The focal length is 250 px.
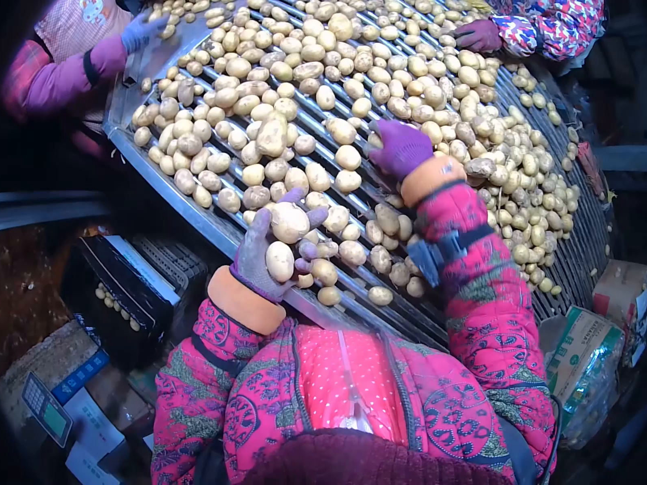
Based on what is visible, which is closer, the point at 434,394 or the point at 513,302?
the point at 434,394

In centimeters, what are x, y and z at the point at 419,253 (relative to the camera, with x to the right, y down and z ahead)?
(13.3, 1.5, 33.0)

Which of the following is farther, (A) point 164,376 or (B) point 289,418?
(A) point 164,376

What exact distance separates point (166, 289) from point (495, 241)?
0.971 metres

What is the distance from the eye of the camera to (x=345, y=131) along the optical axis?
0.397 m

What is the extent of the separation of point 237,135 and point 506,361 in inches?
19.67

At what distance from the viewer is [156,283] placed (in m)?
0.748

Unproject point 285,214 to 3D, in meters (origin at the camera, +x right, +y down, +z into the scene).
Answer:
(-0.044, -0.033, 0.290)

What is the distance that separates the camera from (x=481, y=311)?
0.240 m

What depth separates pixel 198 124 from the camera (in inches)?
14.62

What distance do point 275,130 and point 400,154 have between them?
19.6cm

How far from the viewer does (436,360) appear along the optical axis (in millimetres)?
224

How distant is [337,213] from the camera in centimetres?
41.0

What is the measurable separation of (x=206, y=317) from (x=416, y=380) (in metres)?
0.259

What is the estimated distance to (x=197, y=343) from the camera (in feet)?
0.981

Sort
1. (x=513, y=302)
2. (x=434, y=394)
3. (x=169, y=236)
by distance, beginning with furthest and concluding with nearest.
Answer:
(x=169, y=236), (x=513, y=302), (x=434, y=394)

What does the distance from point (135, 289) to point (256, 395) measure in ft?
2.210

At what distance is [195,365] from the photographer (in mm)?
268

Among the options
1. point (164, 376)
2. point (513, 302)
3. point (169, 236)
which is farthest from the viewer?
point (169, 236)

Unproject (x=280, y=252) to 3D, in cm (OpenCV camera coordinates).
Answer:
(-5.2, 1.2, 29.5)

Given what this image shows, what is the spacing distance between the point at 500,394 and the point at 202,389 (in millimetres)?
347

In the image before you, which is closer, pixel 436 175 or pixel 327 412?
pixel 327 412

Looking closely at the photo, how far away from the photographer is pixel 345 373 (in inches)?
8.65
